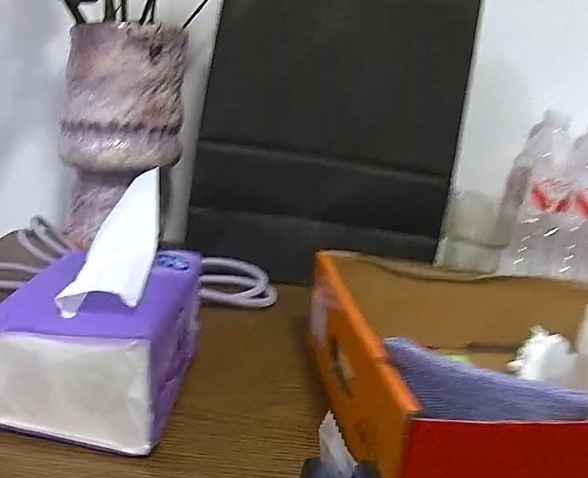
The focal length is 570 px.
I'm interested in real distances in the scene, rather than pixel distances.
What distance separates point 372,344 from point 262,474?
8.6cm

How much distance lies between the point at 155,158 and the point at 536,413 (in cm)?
44.5

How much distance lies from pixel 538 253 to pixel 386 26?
32.5 centimetres

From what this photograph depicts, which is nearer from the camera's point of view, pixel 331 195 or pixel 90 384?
pixel 90 384

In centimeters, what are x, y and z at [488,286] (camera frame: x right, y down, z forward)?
(15.6, 3.6, 44.2)

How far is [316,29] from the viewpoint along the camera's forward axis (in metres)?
0.53

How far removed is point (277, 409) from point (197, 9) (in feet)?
1.39

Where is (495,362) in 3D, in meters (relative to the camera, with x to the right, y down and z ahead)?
(0.162, 0.097, 0.432)

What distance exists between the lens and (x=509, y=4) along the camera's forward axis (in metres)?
0.62

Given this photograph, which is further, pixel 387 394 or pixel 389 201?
pixel 389 201

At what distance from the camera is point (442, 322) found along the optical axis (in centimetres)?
44.6

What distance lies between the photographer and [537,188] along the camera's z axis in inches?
24.24

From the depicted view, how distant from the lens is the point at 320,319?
14.96 inches

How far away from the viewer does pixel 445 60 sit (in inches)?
20.93

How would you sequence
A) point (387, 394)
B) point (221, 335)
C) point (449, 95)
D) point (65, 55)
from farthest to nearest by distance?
1. point (65, 55)
2. point (449, 95)
3. point (221, 335)
4. point (387, 394)

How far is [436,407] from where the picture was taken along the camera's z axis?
234 millimetres

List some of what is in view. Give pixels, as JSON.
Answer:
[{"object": "clear wrapper", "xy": [334, 449]}]

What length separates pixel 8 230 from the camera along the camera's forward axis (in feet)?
2.24
